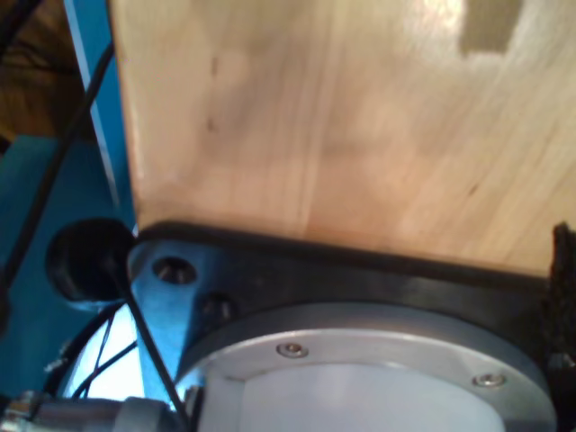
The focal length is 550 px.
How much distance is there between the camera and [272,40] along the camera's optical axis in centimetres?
10.4

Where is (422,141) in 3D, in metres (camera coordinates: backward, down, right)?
(-0.116, -0.016, 0.029)

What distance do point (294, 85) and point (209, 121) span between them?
0.02 m

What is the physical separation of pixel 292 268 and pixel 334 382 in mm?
31

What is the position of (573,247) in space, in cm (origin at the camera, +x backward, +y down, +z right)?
(-12.2, 0.6, 6.3)

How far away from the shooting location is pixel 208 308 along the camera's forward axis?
0.508 feet

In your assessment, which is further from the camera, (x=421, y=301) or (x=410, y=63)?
(x=421, y=301)

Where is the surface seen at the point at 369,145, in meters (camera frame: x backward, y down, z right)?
(-0.118, -0.016, 0.018)

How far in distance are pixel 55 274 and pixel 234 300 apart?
1.92 inches

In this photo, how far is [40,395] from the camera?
0.516 ft

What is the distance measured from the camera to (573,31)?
0.10 m

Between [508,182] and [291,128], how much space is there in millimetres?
50

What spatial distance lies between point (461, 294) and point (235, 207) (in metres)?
0.06

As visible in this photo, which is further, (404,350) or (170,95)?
(404,350)

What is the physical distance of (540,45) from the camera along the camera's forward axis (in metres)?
0.10

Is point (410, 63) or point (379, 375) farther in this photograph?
point (379, 375)

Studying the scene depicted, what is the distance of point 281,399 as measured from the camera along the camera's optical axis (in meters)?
0.14

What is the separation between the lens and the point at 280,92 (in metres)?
0.11

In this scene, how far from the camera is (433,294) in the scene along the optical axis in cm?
14.2

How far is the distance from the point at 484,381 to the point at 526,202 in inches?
2.15

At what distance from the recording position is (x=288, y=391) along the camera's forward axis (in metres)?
0.14
